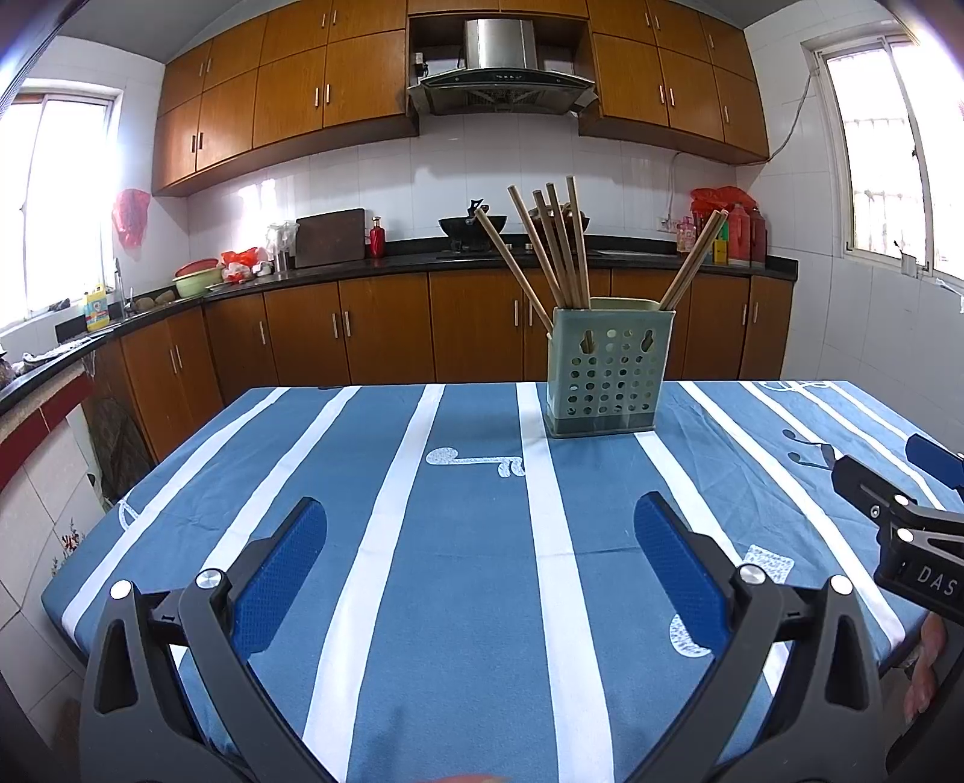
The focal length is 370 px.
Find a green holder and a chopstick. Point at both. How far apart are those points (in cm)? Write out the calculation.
Green holder: pixel (607, 352), depth: about 36.2 cm
Chopstick: pixel (717, 218), depth: about 26.9 cm
Gap across the image: about 15.3 cm
Depth gap = 36.2 - 26.9 = 9.3 cm
Total distance = sqrt(gap across the image^2 + depth gap^2) = sqrt(15.3^2 + 9.3^2) = 17.9 cm
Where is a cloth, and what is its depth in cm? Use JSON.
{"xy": [480, 618], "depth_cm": 19.9}
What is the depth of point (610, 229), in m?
1.874
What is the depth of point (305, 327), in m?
1.471
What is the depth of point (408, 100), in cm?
131.0
